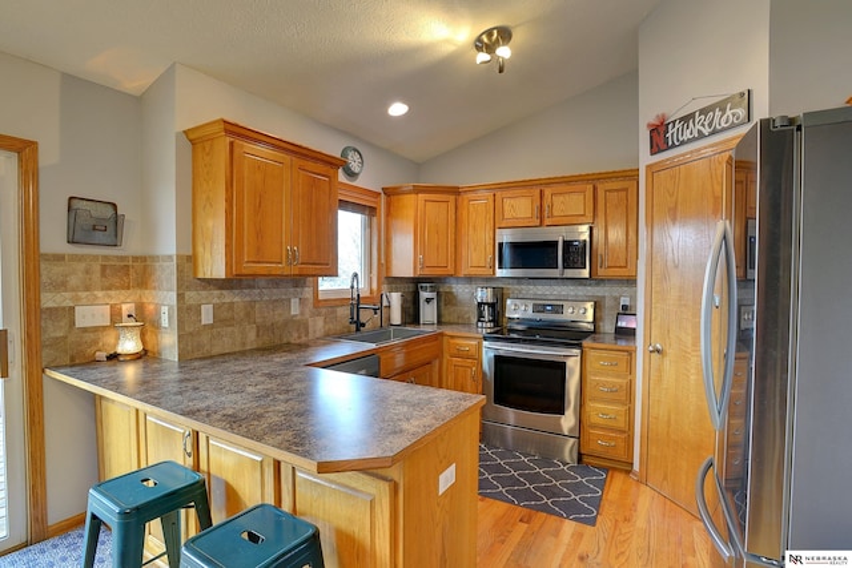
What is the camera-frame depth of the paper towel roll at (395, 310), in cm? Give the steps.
Opposite edges: (394, 292), (395, 325)
Actual span across the line of sight ~ 32.6 cm
Apparent span = sqrt((395 - 394)**2 + (325 - 292)**2) = 33 px
Focal length ~ 420 px
Distance = focal length * actual span / apparent span = 420 * 32.6 / 33 = 414.9 cm
